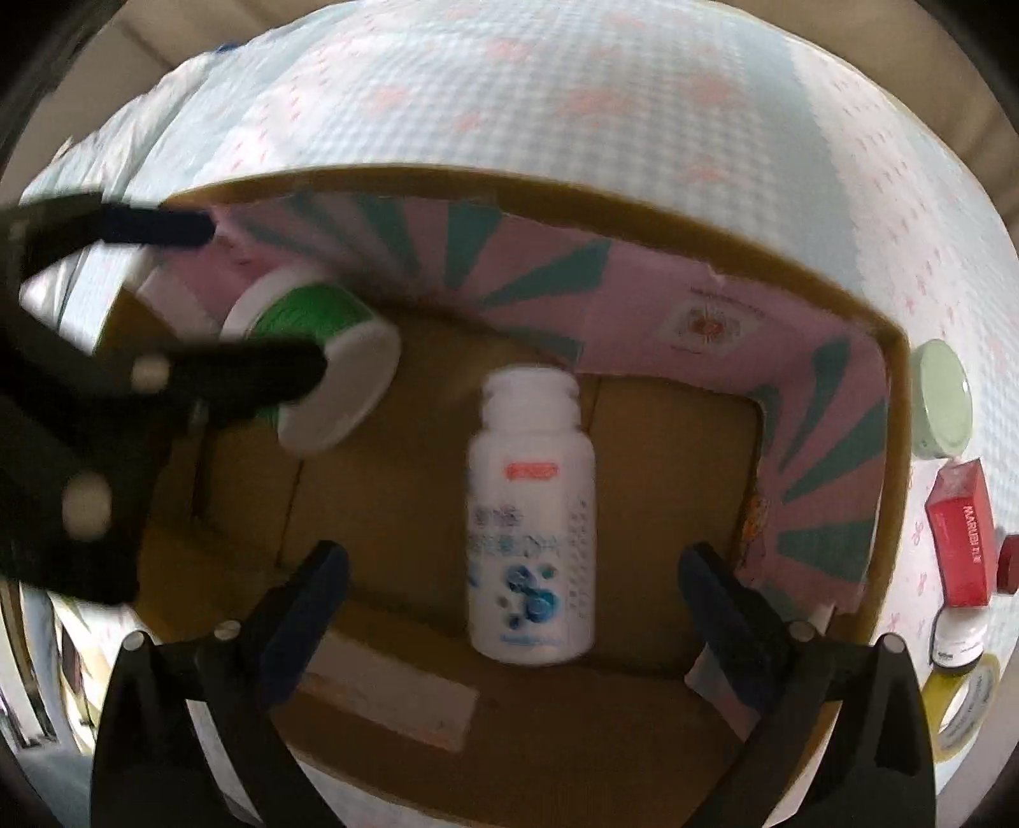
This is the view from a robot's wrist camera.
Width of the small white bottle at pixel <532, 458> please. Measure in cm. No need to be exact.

I'd put it at 5 centimeters.

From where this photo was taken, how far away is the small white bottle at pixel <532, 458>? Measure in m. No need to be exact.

Depth: 0.13 meters.

